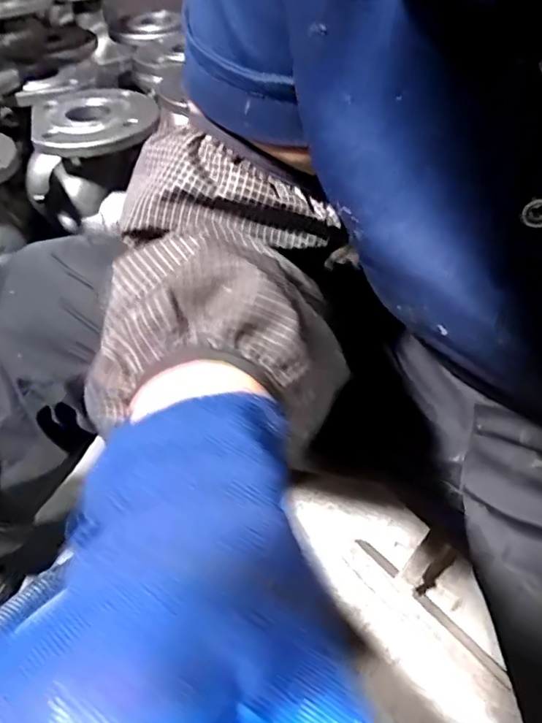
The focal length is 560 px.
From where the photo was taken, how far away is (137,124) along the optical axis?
631 millimetres

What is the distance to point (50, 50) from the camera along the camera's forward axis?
0.82 meters

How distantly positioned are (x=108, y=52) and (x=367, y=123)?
118.6cm

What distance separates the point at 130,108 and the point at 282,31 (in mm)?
513

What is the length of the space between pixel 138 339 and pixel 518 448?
220 mm

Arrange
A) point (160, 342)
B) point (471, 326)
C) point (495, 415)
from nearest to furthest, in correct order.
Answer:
1. point (160, 342)
2. point (471, 326)
3. point (495, 415)

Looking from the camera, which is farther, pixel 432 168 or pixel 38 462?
pixel 38 462

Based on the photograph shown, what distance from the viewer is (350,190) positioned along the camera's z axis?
0.23m

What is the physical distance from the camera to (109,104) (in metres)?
0.67

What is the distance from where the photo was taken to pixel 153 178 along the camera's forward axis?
0.27 meters

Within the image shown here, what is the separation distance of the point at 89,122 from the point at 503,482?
0.57m

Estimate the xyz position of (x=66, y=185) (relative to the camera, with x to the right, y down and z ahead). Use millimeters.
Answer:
(-249, -214, 681)

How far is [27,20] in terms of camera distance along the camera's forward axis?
1120 mm

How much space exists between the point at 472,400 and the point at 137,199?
214mm

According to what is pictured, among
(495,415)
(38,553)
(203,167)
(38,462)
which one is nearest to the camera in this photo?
(203,167)

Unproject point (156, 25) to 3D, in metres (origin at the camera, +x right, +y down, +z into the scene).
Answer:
(-0.188, -0.554, 0.919)

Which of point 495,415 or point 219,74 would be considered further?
point 495,415

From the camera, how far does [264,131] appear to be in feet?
0.80

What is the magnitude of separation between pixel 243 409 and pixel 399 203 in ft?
0.38

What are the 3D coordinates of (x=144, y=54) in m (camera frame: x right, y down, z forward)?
(-0.183, -0.445, 0.809)

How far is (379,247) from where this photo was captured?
0.788 ft

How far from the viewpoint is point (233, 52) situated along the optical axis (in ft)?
0.75
